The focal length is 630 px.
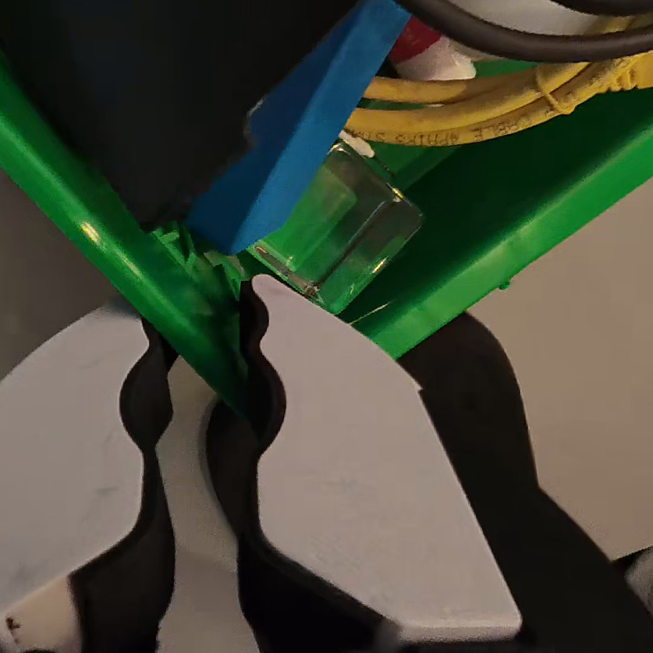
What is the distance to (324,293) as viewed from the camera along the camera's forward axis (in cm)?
15.9

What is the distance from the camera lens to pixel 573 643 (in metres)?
0.068

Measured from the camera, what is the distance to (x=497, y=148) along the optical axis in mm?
200

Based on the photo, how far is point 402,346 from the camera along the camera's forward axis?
180mm

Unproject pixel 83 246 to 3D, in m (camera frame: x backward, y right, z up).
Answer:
(-0.098, -0.041, 0.013)

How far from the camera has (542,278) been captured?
0.852 ft

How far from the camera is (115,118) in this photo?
0.098 m

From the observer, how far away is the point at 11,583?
0.062 meters

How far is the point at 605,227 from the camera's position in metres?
0.257

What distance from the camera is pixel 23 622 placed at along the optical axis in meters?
0.059
